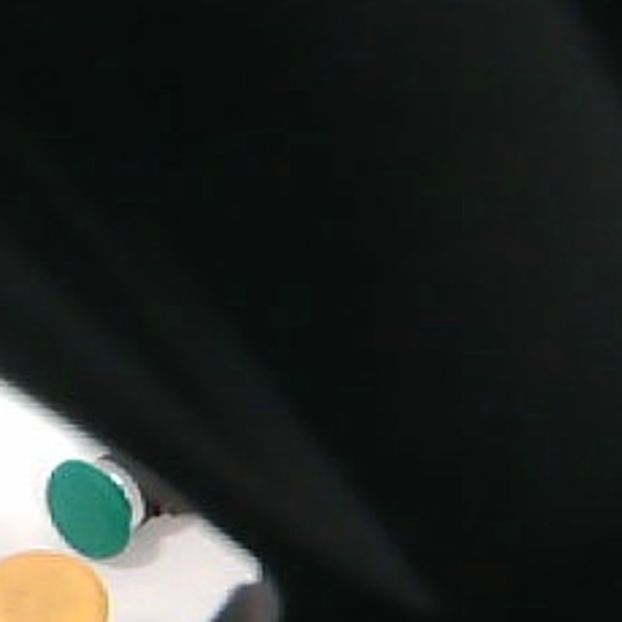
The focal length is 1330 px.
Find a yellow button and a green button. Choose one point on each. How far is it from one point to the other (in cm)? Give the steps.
Yellow button: at (39, 607), depth ≈ 37.1 cm
Green button: at (87, 501), depth ≈ 47.9 cm
Difference in the image plane ≈ 2.4 cm
Depth difference = 47.9 - 37.1 = 10.8 cm
Distance = sqrt(difference in the image plane^2 + depth difference^2) = sqrt(2.4^2 + 10.8^2) = 11.1 cm
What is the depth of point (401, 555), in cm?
7.0
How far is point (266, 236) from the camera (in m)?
0.057
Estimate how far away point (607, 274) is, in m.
0.061
